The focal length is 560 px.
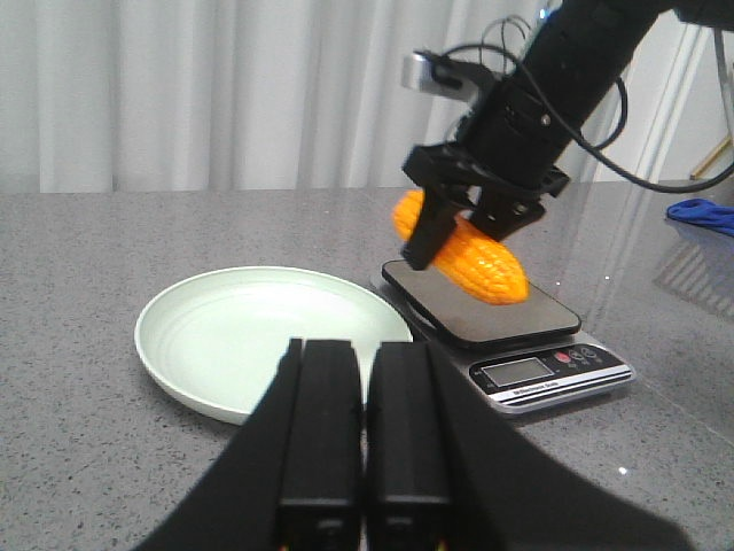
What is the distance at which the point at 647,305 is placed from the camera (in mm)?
608

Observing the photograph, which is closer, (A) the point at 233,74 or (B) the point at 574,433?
(B) the point at 574,433

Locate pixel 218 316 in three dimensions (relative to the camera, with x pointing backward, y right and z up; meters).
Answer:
(-0.458, -0.122, -0.054)

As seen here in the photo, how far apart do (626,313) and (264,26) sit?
20.84 inches

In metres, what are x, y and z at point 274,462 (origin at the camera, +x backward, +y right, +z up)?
(-0.076, -0.013, -0.028)

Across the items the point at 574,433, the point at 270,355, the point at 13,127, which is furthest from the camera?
the point at 13,127

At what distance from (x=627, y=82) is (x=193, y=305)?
0.915 metres

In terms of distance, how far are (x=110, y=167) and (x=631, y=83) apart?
89.3 cm

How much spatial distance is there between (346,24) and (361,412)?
0.720m

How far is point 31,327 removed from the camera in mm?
416

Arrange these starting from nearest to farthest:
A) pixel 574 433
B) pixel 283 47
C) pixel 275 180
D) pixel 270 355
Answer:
1. pixel 574 433
2. pixel 270 355
3. pixel 283 47
4. pixel 275 180

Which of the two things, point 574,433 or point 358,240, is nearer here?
point 574,433

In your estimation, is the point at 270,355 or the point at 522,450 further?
the point at 270,355

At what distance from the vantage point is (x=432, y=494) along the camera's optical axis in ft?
0.255

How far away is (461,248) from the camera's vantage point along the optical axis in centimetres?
37.5

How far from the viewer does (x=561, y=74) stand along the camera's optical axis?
325 mm

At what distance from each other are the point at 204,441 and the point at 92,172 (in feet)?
1.515

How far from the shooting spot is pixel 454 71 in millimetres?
364

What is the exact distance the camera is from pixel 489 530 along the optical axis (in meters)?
0.063

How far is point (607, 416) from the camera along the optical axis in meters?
0.413

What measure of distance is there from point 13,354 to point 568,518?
1.375 ft

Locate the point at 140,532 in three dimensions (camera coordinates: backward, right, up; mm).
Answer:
(-276, -111, -137)

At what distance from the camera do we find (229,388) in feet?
1.242
